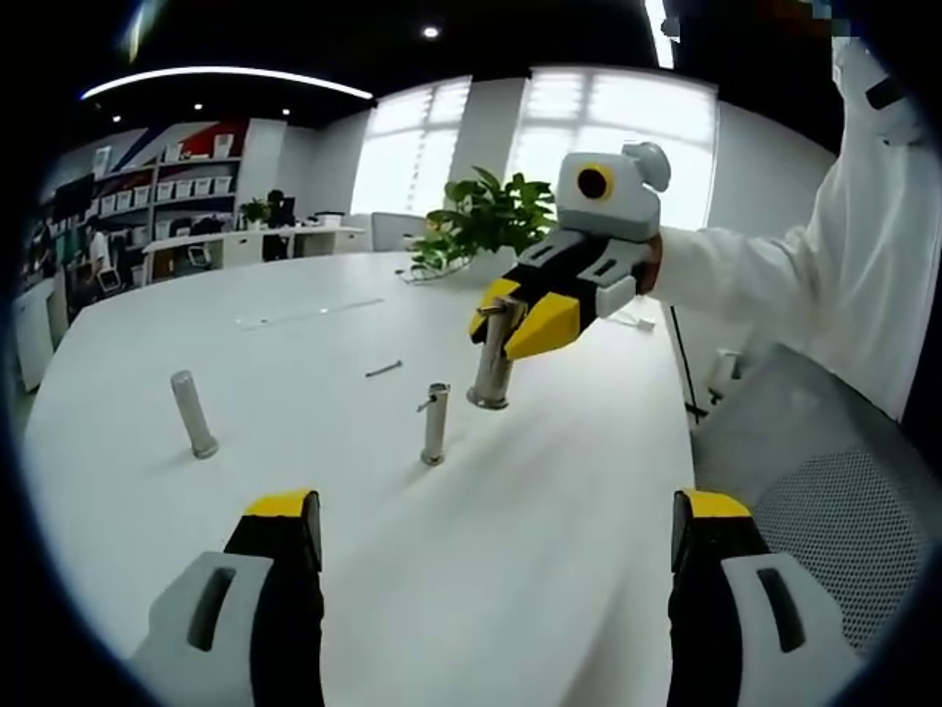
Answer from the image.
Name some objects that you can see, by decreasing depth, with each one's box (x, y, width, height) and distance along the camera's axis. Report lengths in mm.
1. green potted plant: [238, 197, 31, 31], 2322 mm
2. white desk: [143, 225, 222, 61], 2000 mm
3. green potted plant: [412, 166, 143, 109], 824 mm
4. metal pin: [417, 383, 33, 82], 202 mm

